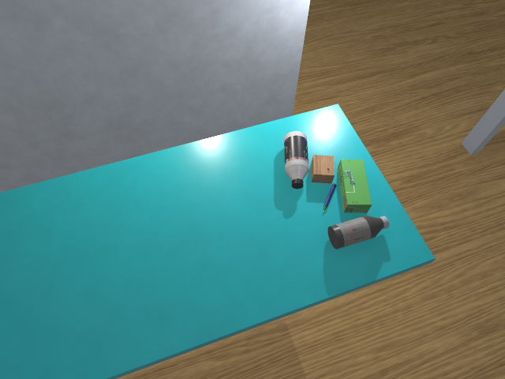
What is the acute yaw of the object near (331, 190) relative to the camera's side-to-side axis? Around 65 deg
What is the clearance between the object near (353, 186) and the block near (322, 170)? Around 0.02 metres
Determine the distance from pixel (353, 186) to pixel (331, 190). Around 0.06 metres
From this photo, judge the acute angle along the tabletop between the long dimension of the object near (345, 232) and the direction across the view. Around 18 deg
